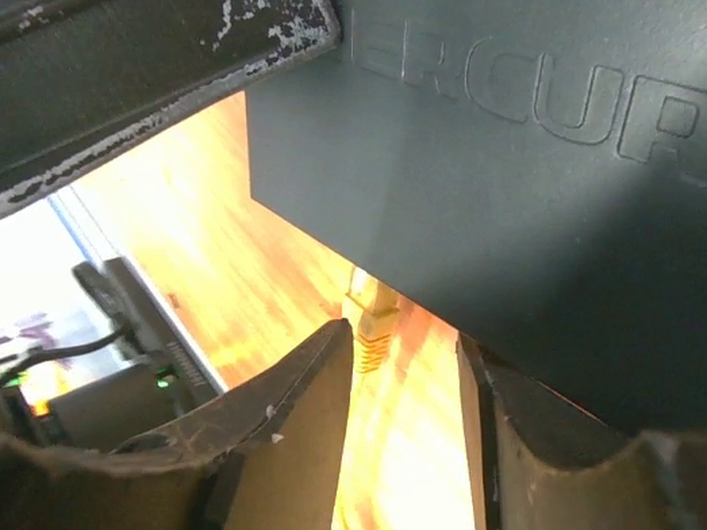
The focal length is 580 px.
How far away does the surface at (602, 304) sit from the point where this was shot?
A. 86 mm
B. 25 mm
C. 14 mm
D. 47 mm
A.
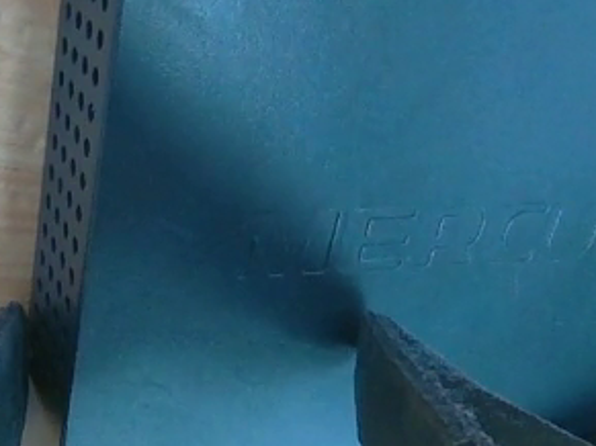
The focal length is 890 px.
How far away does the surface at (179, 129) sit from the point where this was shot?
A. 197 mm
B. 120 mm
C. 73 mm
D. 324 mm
B.
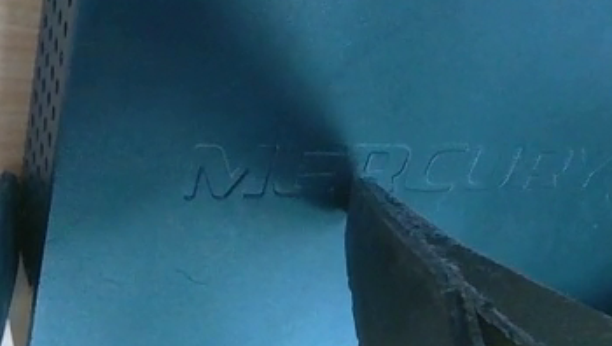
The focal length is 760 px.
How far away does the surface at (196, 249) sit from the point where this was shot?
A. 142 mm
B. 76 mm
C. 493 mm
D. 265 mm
A.
